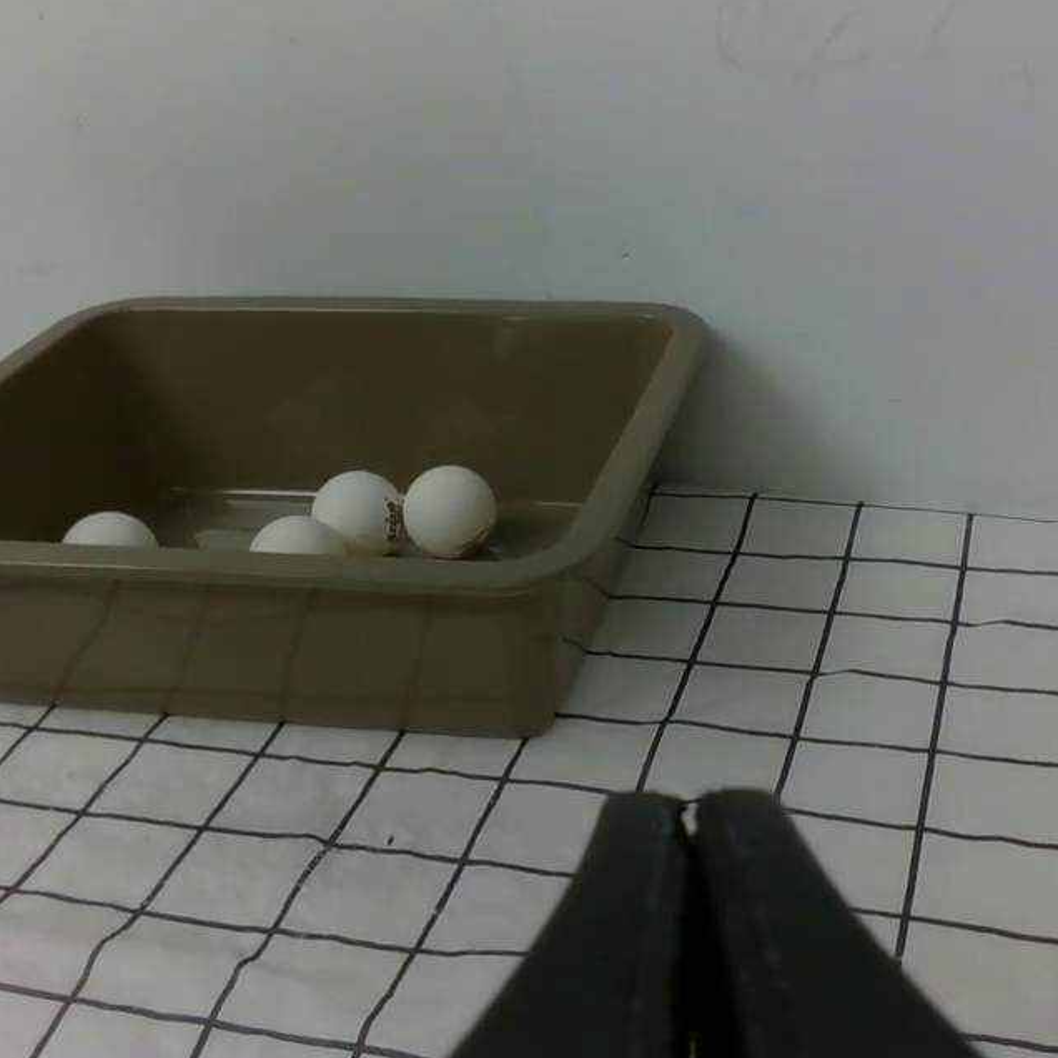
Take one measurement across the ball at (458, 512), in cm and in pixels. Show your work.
True span ≈ 3.9 cm
Opposite edges: (403, 512), (496, 512)
Apparent span = 496 - 403 = 93 px
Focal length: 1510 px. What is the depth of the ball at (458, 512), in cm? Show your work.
Depth = focal length × true span / apparent span = 1510 × 3.9 / 93 = 63.3 cm
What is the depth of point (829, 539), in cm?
65.0
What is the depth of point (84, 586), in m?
0.530
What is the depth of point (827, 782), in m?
0.511
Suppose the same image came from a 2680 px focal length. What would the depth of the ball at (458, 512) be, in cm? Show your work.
Depth = focal length × true span / apparent span = 2680 × 3.9 / 93 = 112.4 cm
